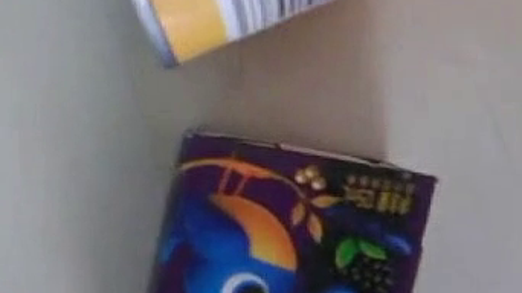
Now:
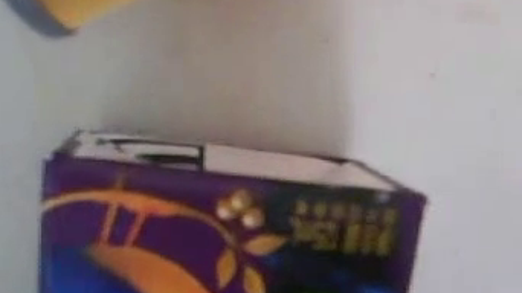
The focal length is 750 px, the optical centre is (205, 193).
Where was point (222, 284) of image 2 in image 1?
[294, 225]
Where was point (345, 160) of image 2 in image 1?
[377, 161]
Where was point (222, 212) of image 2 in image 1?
[298, 178]
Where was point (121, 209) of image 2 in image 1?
[233, 171]
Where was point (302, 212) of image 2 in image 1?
[352, 182]
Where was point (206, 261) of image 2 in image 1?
[285, 209]
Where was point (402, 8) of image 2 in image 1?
[414, 47]
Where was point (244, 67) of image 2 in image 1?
[300, 89]
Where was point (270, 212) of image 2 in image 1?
[330, 181]
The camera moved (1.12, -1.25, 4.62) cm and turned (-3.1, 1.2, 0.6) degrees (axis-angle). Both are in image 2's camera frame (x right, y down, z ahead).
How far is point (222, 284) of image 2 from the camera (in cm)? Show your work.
Same point in image 1: (294, 225)
Lens distortion: small
With the camera's turn undone = (294, 225) rotated by (3.1, -1.2, -0.6) degrees = (278, 184)
Parallax in y = 184 - 284 = -100 px
Pixels from centre = 184 - 193 = -9 px
Depth = (focal length · move down - pixels from centre · move ahead) / parallax = (750 · (-1.25) - (-9) · 4.62) / (-100) = (-937.5 - (-41.58)) / (-100) = -895.92 / (-100) = 9.0 cm
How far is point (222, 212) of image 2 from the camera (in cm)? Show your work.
Same point in image 1: (298, 178)
Lens distortion: small
With the camera's turn undone = (298, 178) rotated by (3.1, -1.2, -0.6) degrees = (282, 137)
Parallax in y = 137 - 212 = -75 px
Pixels from centre = 137 - 193 = -56 px
Depth = (focal length · move down - pixels from centre · move ahead) / parallax = (750 · (-1.25) - (-56) · 4.62) / (-75) = (-937.5 - (-258.72)) / (-75) = -678.78 / (-75) = 9.1 cm
